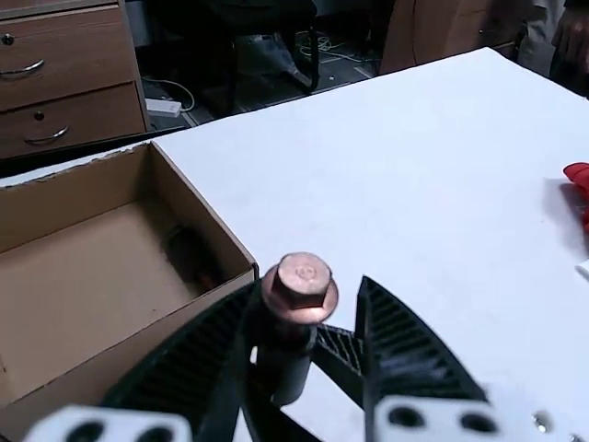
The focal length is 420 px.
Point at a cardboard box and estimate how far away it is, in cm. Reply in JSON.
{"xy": [93, 290], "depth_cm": 27.8}
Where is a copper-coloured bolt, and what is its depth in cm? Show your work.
Location: (299, 289)
Endpoints: (276, 265), (327, 316)
Size in pixels = √((327 - 276)² + (316 - 265)²) = 72 px
True size ≈ 1.9 cm
Distance from the camera = focal length × true size / size in pixels = 420 × 1.9 / 72 = 11.1 cm
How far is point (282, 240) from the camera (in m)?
0.322
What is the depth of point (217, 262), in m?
0.280
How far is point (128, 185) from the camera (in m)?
0.322
